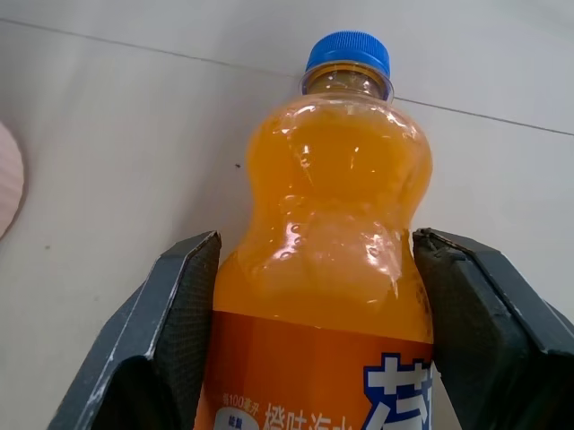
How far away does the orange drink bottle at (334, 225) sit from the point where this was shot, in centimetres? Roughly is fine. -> 8 cm
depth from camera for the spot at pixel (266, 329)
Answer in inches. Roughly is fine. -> 3 in
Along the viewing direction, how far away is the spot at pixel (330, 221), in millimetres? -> 84 mm
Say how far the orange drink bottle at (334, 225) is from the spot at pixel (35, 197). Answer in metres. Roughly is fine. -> 0.11 m
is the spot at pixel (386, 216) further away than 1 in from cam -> yes
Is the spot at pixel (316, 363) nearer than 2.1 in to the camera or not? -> no
